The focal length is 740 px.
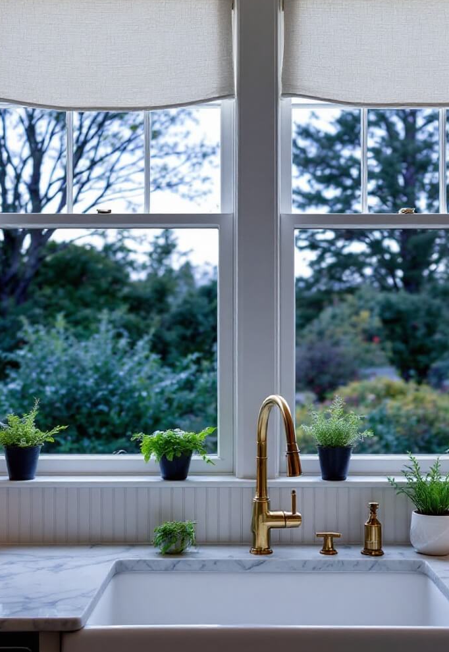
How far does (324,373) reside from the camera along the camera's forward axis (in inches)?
202

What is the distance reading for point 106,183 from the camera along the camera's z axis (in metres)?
2.52

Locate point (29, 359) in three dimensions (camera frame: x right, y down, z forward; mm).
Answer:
(-1083, 185, 4145)

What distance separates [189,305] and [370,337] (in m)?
1.43

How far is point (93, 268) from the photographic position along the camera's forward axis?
4.64 metres

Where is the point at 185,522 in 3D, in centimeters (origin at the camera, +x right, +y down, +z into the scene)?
(-11, 57, 217)

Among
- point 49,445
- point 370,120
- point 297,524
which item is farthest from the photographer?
point 370,120

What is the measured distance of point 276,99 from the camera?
2199mm

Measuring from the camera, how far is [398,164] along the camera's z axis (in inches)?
187

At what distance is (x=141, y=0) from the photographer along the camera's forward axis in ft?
7.30

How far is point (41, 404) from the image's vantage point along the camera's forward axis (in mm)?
3973

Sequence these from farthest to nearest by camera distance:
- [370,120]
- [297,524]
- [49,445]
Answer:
[370,120], [49,445], [297,524]

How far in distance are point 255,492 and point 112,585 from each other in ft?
1.57

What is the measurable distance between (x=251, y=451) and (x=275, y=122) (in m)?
0.99

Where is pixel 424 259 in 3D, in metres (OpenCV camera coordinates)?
(1.42, -0.47, 5.19)

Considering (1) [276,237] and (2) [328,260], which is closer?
(1) [276,237]

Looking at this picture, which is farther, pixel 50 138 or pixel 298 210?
pixel 298 210

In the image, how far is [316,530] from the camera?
2173 millimetres

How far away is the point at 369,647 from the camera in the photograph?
5.11 feet

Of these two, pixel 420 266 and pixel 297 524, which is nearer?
pixel 297 524

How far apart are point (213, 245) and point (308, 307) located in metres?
2.78

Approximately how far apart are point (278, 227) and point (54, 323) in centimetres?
258

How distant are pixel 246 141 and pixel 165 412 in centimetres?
211
